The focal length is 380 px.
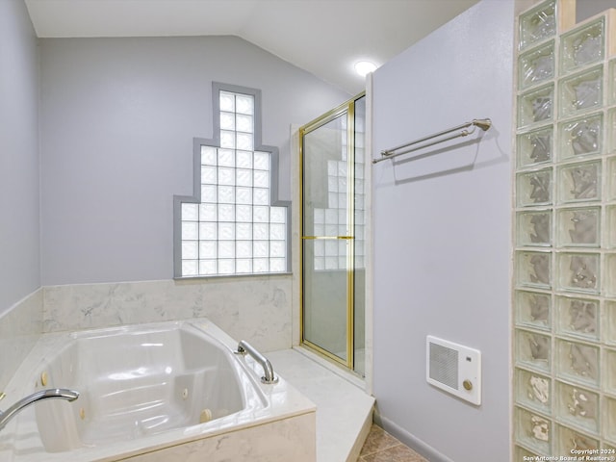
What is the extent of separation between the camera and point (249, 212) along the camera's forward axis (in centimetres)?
310

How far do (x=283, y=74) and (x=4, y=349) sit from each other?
8.67 ft

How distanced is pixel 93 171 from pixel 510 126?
8.21ft

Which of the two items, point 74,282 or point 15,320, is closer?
point 15,320

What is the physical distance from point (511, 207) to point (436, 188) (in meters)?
0.38

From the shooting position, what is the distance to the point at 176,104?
2.84m

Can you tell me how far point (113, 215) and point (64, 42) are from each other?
3.82ft

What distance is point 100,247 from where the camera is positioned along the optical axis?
262cm

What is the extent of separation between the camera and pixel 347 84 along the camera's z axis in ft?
10.6

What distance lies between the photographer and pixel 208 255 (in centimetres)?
296

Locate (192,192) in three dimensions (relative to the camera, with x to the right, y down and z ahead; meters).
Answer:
(-0.86, -0.28, 2.88)

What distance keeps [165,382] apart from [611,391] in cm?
224

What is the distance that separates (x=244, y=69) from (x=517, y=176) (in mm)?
2362

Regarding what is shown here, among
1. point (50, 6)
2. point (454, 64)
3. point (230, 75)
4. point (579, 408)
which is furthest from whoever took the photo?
point (230, 75)

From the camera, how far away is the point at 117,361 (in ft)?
7.91

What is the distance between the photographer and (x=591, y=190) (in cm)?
123

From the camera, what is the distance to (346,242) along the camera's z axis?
2641 mm

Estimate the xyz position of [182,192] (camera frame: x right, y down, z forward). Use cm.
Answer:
(-93, -28, 285)

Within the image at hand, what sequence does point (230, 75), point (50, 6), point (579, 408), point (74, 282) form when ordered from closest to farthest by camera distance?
1. point (579, 408)
2. point (50, 6)
3. point (74, 282)
4. point (230, 75)

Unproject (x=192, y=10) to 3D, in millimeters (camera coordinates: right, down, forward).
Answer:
(-759, -1457, 2535)

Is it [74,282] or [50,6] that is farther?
[74,282]

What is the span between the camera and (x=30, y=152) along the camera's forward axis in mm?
2174

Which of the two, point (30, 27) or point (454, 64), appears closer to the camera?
point (454, 64)
